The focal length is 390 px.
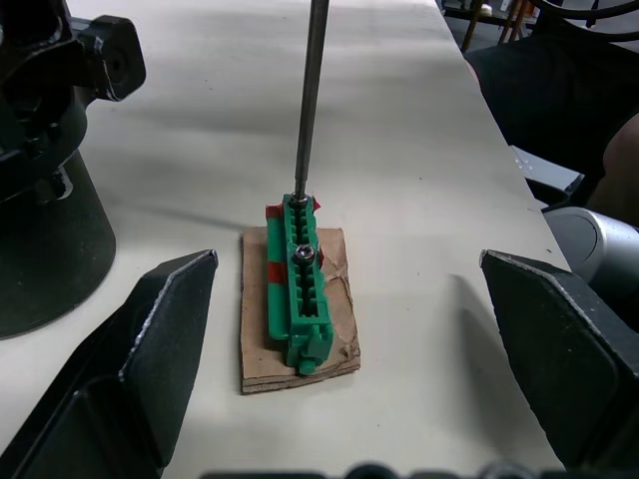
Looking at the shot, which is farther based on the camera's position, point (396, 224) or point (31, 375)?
point (396, 224)

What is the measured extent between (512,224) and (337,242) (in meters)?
0.062

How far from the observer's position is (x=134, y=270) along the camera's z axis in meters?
0.107

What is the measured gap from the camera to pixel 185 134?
0.149 m

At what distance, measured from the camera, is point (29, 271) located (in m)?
0.082

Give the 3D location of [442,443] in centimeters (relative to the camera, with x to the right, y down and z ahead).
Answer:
(2.7, 4.4, 8.2)

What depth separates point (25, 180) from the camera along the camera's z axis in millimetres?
70

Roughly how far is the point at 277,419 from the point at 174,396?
0.077 ft

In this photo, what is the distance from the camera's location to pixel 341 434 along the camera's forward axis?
0.270ft

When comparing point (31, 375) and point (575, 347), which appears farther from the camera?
point (31, 375)

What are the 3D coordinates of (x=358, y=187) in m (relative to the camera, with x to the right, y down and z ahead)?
(0.014, -0.017, 0.135)

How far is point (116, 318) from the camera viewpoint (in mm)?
66

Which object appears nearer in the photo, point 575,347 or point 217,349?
point 575,347

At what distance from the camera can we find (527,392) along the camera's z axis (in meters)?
0.077

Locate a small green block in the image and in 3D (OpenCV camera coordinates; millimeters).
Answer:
(301, 289), at (-4, 12, 87)

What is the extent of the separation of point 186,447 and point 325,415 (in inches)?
1.17

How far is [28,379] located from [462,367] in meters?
0.100

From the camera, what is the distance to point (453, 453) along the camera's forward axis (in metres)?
0.081
